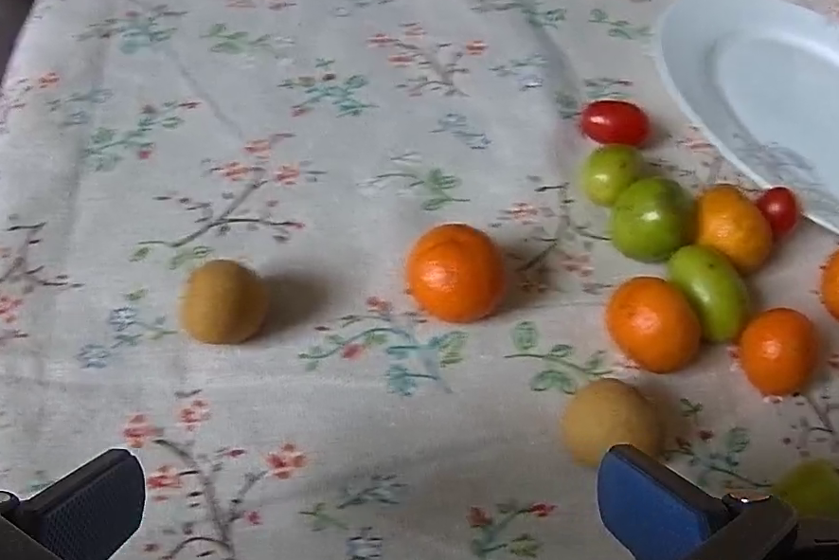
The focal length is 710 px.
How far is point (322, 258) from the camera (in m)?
0.25
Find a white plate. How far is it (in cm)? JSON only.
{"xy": [801, 98], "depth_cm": 32.3}
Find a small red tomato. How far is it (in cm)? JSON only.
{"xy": [607, 118], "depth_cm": 28.2}
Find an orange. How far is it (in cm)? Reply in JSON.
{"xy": [654, 324], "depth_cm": 20.7}
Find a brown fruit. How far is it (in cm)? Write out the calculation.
Position in the image: (223, 307)
Endpoints: (183, 293), (265, 313)
Size in pixels = sqrt((265 - 183)^2 + (313 - 293)^2) = 84 px
Actual size: about 2.6 cm
Depth = focal length * actual size / size in pixels = 710 * 2.6 / 84 = 22.0 cm
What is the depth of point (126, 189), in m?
0.26
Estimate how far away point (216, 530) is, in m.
0.19
